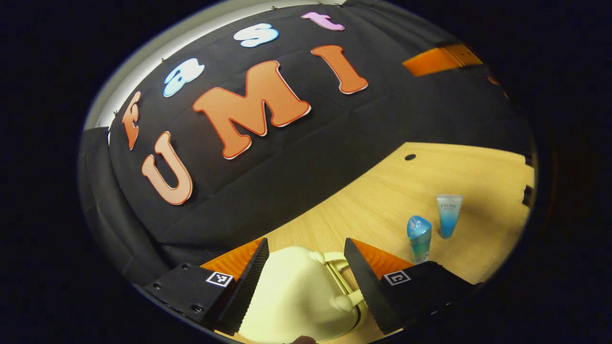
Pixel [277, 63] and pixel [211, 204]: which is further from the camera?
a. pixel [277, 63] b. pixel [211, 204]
b.
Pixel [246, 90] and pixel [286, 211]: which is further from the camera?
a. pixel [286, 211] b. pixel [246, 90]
a.
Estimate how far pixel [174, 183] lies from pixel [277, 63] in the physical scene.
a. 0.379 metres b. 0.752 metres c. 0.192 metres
b.
